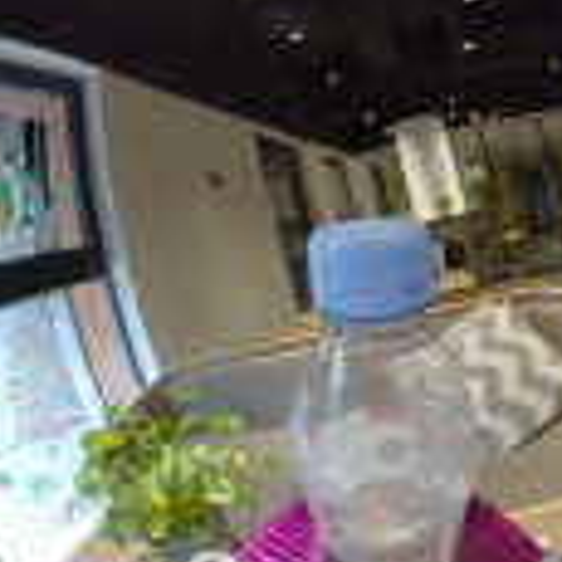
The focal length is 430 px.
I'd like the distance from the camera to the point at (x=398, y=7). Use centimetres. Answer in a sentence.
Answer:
The camera is separated from the point at (x=398, y=7) by 294.8 centimetres.
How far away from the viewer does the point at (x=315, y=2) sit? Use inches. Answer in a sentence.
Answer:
Measured from the camera, the point at (x=315, y=2) is 113.2 inches away.
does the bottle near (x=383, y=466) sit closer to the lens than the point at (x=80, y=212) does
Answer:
Yes
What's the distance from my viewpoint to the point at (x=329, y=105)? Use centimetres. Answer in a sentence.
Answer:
The camera is separated from the point at (x=329, y=105) by 520.4 centimetres.
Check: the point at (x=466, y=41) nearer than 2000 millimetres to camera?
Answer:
No
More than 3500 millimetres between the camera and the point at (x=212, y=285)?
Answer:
No
